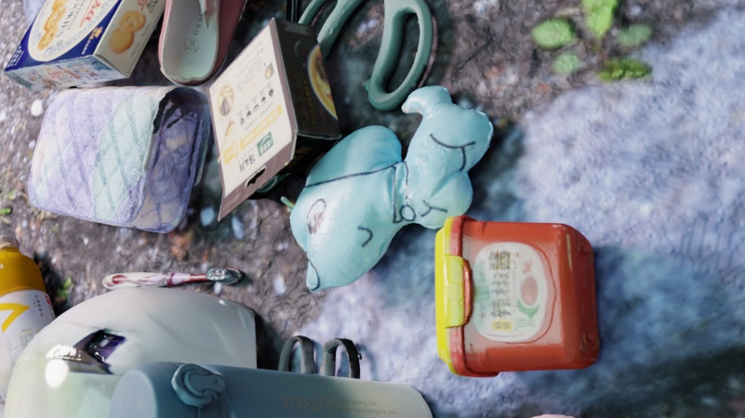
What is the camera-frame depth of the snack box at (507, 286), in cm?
49.2
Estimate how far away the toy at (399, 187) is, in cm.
59.9
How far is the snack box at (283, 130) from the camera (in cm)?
67.3
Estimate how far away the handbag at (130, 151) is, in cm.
81.1
